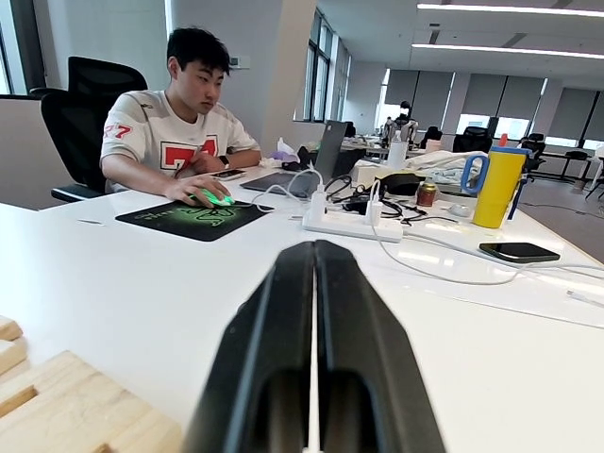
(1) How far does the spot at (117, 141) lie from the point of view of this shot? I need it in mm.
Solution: 910 millimeters
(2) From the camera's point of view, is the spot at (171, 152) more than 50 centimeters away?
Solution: yes
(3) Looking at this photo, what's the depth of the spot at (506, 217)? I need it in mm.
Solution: 774 millimeters
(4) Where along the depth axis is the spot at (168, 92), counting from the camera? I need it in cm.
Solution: 105.1 centimeters
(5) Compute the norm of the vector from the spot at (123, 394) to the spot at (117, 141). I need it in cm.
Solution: 94.9 centimeters
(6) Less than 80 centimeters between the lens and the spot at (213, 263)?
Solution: yes
